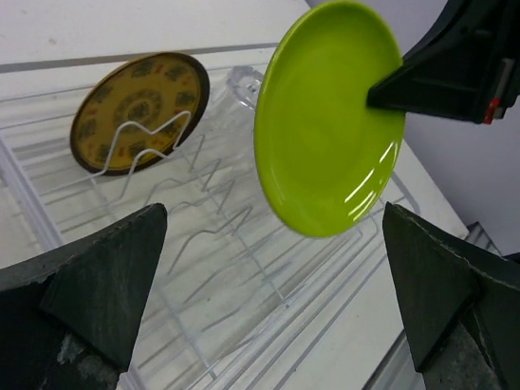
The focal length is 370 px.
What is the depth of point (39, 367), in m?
0.07
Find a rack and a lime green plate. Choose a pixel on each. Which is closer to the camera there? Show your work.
Rack: at (248, 290), depth ~ 41.8 cm
Lime green plate: at (325, 148), depth ~ 25.6 cm
Compare the depths: 25.6 < 41.8
Closer to the camera: lime green plate
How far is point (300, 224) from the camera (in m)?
0.23
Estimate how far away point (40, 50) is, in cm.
41.6
